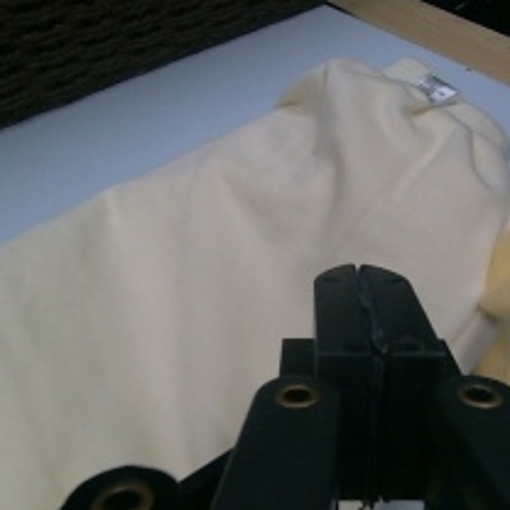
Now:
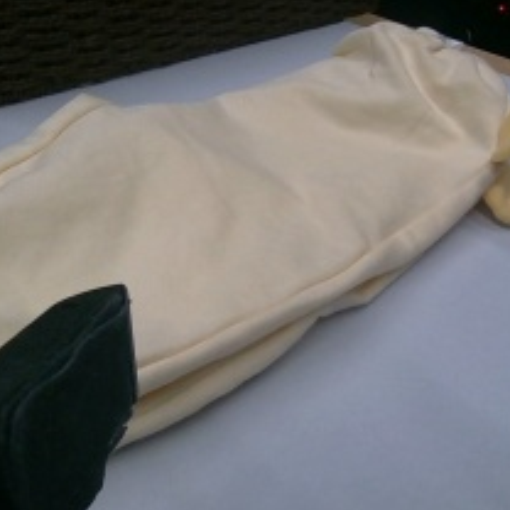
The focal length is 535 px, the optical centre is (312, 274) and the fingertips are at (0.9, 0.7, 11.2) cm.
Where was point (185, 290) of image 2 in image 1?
out of view
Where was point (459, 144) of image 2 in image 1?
[431, 280]
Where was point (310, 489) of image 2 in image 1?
out of view
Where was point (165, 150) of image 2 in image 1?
out of view
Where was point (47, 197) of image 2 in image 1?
out of view
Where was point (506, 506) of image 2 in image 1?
out of view
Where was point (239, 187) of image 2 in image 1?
[80, 434]
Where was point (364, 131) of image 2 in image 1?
[300, 247]
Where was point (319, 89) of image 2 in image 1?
[244, 173]
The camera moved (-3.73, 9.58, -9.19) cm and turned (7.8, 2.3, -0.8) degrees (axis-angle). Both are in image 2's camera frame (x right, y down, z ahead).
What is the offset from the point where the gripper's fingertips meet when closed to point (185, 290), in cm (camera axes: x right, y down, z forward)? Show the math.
Match in image 1: out of view, so can't triangulate
Depth ≈ 17.8 cm
Right of the camera = (x - centre x) × depth / focal length = (185 - 312) × 17.8 / 535 = -4.2 cm
Down from the camera = (y - centre y) × depth / focal length = (290 - 274) × 17.8 / 535 = 0.5 cm
From the fingertips = (right, down, depth) - fingertips = (-4.2, 0.5, 17.8) - (0.9, 0.7, 11.2) = (-5.1, -0.2, 6.6) cm
Would closing now pinch that exact spot? no
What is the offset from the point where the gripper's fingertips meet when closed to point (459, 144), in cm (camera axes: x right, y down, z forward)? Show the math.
Match in image 1: (431, 280)
Lens distortion: small
Corrected for the turn = (431, 280) rotated by (-7.8, -2.3, 0.8) degrees = (409, 355)
Disparity in y = 355 - 144 = 211 px
Pixels from centre = 355 - 274 = 81 px
Depth = (focal length × move down - pixels from centre × move ahead) / disparity = (535 × 9.58 - 81 × (-9.19)) / 211 = (5125.3 - (-744.39)) / 211 = 5869.69 / 211 = 27.8 cm
Right of the camera = (x - centre x) × depth / focal length = (459 - 312) × 27.8 / 535 = 7.6 cm
Down from the camera = (y - centre y) × depth / focal length = (144 - 274) × 27.8 / 535 = -6.8 cm
From the fingertips = (right, down, depth) - fingertips = (7.6, -6.8, 27.8) - (0.9, 0.7, 11.2) = (6.7, -7.5, 16.6) cm
Would closing now pinch that exact spot? no
